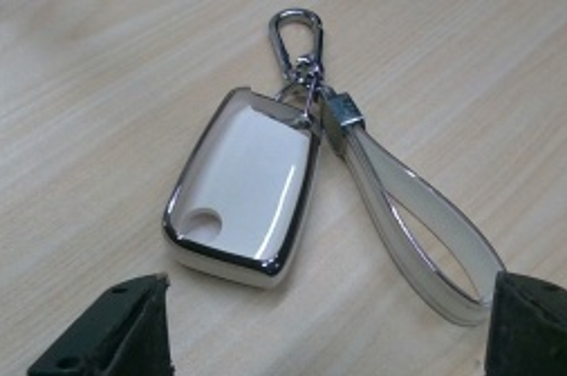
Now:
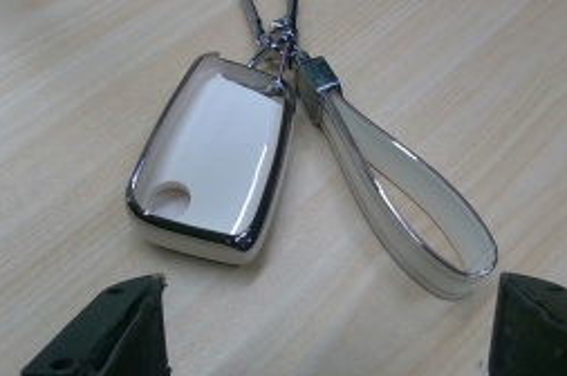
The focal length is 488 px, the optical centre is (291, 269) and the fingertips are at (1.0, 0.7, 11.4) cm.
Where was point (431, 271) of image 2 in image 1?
[446, 299]
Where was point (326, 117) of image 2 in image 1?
[349, 149]
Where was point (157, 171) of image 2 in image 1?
[191, 197]
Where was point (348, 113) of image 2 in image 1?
[370, 146]
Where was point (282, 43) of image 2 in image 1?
[309, 79]
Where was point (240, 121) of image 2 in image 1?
[269, 152]
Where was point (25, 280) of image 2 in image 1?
[65, 297]
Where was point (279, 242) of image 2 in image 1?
[303, 267]
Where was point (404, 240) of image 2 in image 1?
[421, 268]
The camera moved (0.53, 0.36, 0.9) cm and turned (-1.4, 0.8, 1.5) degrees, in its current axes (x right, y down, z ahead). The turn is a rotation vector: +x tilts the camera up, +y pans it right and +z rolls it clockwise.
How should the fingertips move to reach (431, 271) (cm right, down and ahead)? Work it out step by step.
Same point in image 1: (446, 299)
Lens distortion: small
With the camera's turn undone = (446, 299) rotated by (1.4, -0.8, -1.5) degrees = (439, 283)
Disparity in y = 283 - 271 = 12 px
Pixels from centre = 283 - 269 = 14 px
Depth = (focal length * move down - pixels from centre * move ahead) / disparity = (488 * 0.36 - 14 * 0.9) / 12 = (175.68 - 12.6) / 12 = 163.08 / 12 = 13.6 cm
Right of the camera = (x - centre x) * depth / focal length = (431 - 291) * 13.6 / 488 = 3.9 cm
Down from the camera = (y - centre y) * depth / focal length = (271 - 269) * 13.6 / 488 = 0.1 cm
Offset = (right, down, depth) - fingertips = (3.9, 0.1, 13.6) - (1.0, 0.7, 11.4) = (2.9, -0.6, 2.2) cm
Between the fingers? no
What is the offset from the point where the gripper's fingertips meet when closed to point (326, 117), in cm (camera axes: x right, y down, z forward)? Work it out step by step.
Same point in image 1: (349, 149)
Lens distortion: small
With the camera's turn undone = (349, 149) rotated by (1.4, -0.8, -1.5) degrees = (339, 135)
Disparity in y = 135 - 117 = 18 px
Pixels from centre = 135 - 269 = -134 px
Depth = (focal length * move down - pixels from centre * move ahead) / disparity = (488 * 0.36 - (-134) * 0.9) / 18 = (175.68 - (-120.6)) / 18 = 296.28 / 18 = 16.5 cm
Right of the camera = (x - centre x) * depth / focal length = (326 - 291) * 16.5 / 488 = 1.2 cm
Down from the camera = (y - centre y) * depth / focal length = (117 - 269) * 16.5 / 488 = -5.1 cm
Offset = (right, down, depth) - fingertips = (1.2, -5.1, 16.5) - (1.0, 0.7, 11.4) = (0.2, -5.8, 5.1) cm
Between the fingers? no
